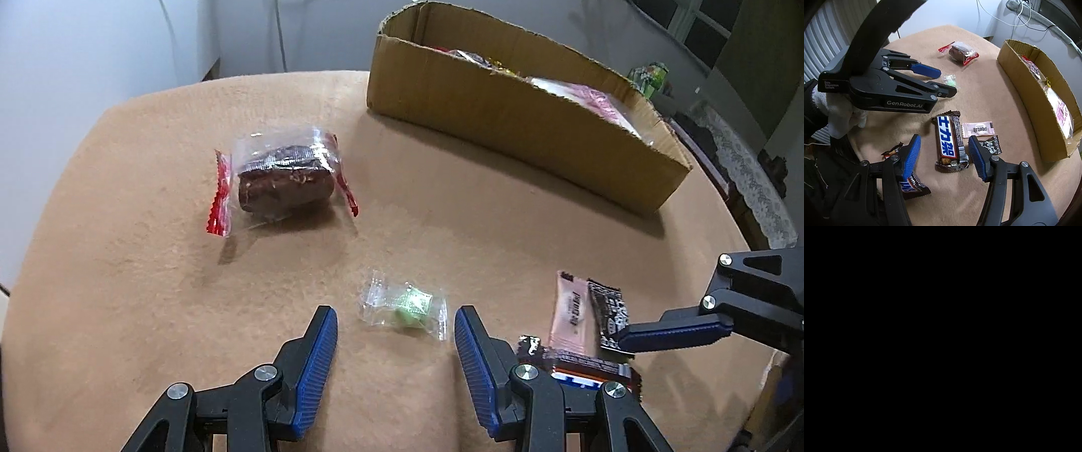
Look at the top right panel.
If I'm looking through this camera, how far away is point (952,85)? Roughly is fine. 17cm
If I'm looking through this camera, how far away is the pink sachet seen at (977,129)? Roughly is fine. 15cm
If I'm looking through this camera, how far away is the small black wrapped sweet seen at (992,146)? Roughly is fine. 13cm
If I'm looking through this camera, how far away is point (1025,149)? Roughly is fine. 13cm
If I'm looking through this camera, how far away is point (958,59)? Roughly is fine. 21cm
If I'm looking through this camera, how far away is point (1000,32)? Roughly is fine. 50cm
